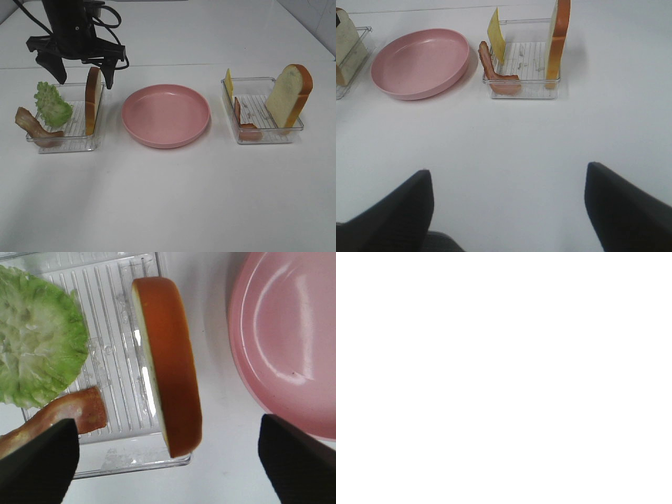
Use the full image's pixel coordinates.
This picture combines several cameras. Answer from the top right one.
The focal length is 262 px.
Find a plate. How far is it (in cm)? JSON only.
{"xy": [420, 63], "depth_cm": 56.9}
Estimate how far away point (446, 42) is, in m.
0.599
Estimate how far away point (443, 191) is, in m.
0.377
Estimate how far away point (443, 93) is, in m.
0.509
